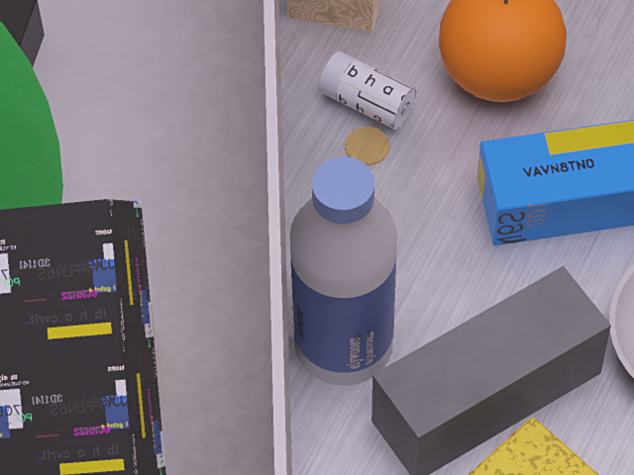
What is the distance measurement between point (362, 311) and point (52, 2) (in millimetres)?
319

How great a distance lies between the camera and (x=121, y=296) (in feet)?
2.83

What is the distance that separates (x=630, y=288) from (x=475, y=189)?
0.11 meters

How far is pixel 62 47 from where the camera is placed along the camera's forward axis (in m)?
1.29

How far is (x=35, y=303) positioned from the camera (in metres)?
0.86

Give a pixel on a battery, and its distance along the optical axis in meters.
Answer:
(367, 90), 1.245 meters

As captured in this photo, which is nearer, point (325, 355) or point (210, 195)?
point (325, 355)

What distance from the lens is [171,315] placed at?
3.924 feet

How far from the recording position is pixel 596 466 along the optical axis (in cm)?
115.0

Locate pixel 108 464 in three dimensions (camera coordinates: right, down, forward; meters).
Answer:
(-0.081, 0.088, 0.856)

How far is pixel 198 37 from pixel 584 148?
0.793 ft

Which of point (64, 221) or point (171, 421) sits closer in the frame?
point (64, 221)

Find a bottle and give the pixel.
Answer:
[343, 275]

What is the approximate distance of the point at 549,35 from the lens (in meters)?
1.23

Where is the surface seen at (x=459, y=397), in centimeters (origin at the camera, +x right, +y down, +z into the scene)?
(7.1, 8.0, 111.2)

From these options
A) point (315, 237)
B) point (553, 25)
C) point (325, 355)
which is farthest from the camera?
point (553, 25)

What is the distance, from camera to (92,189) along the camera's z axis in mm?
1238

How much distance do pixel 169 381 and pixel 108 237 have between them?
329 mm

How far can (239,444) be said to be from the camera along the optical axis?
1.16 metres
